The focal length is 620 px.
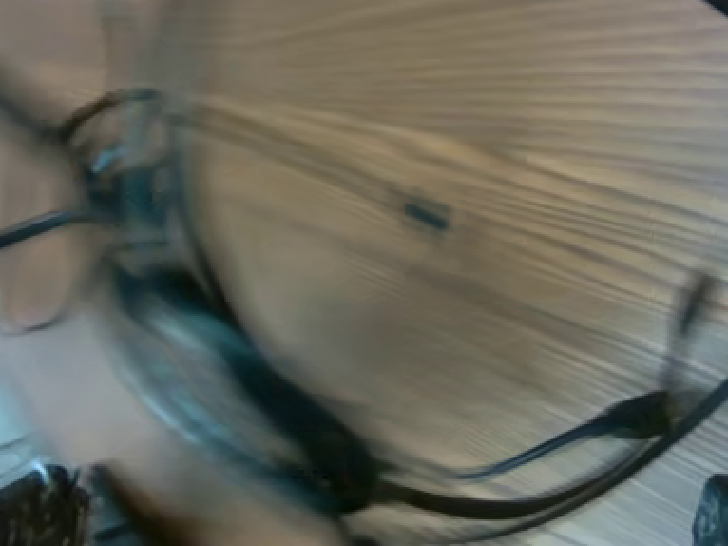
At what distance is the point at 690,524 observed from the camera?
250 millimetres

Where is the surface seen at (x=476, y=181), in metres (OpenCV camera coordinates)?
(0.061, -0.049, 0.329)

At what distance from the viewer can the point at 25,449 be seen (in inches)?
29.66

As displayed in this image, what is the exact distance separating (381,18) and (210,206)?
0.679 feet

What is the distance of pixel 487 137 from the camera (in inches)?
12.79

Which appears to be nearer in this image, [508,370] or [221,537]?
[508,370]

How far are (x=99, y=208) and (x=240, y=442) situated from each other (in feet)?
1.019

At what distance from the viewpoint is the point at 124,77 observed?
2.001ft

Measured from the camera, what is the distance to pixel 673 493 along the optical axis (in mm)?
254

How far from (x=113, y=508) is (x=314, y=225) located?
32.9cm

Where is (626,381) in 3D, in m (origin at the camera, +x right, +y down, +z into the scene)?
(0.118, 0.049, 0.271)

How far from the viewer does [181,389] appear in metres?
0.521

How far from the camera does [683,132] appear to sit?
257 millimetres

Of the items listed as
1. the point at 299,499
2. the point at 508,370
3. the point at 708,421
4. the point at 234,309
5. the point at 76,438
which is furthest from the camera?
the point at 76,438

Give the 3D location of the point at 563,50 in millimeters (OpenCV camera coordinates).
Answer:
(98, -109, 296)

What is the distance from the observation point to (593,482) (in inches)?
10.98

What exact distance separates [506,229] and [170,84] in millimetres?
367

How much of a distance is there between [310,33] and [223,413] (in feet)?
0.939

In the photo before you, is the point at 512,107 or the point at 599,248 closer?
the point at 599,248

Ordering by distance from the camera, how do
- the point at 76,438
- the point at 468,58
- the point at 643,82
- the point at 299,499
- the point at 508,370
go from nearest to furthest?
the point at 643,82, the point at 508,370, the point at 468,58, the point at 299,499, the point at 76,438

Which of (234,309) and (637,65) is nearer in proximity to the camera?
(637,65)

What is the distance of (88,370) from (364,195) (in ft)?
1.341

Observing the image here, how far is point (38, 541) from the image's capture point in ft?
0.269
